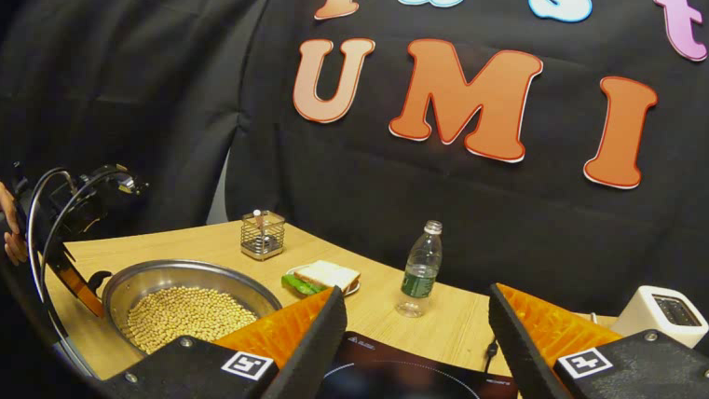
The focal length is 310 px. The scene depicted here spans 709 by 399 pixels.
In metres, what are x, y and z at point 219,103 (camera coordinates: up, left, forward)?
(0.376, 0.523, 0.981)

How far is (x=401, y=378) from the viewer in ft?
1.030

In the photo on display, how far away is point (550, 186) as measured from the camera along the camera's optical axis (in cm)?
56.8

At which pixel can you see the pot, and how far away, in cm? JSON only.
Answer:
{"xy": [190, 272], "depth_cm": 45.3}

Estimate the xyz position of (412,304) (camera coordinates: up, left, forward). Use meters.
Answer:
(-0.234, -0.102, 0.543)

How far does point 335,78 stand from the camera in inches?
31.43

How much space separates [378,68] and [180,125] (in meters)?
0.735

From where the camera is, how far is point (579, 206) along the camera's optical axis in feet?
1.763

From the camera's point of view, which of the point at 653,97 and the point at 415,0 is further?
the point at 415,0

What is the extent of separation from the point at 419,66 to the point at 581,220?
1.939 feet

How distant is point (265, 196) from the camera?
104.4 cm

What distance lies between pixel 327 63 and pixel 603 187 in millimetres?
842

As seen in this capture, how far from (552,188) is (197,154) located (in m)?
1.134

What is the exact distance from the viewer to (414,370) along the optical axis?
33.0 cm

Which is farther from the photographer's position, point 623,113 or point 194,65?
point 194,65

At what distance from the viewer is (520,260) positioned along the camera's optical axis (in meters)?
0.637

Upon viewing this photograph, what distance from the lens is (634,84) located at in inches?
15.78

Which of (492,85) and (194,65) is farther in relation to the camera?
(194,65)
